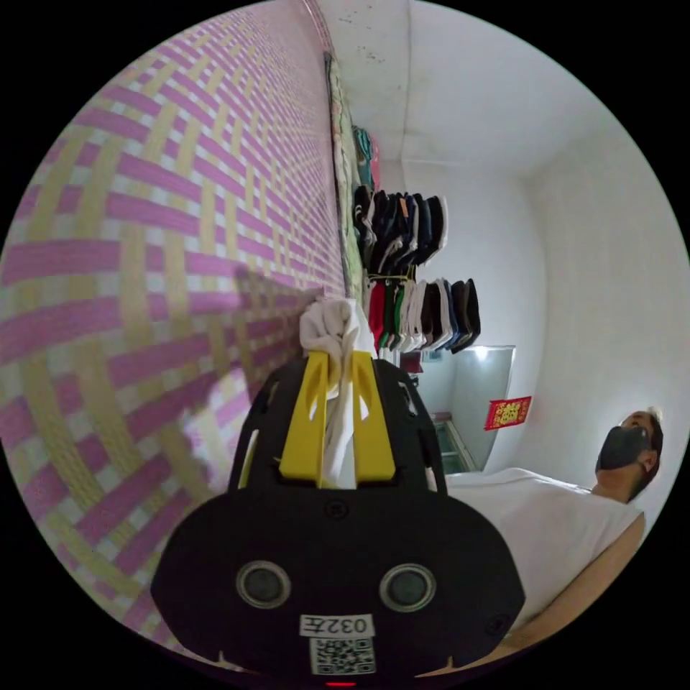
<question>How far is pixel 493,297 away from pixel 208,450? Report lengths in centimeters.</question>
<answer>276 centimeters.</answer>
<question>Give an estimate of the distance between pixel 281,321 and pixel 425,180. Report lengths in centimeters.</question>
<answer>276 centimeters.</answer>
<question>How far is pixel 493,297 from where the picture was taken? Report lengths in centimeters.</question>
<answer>201 centimeters.</answer>
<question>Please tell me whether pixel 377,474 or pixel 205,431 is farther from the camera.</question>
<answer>Pixel 205,431.</answer>
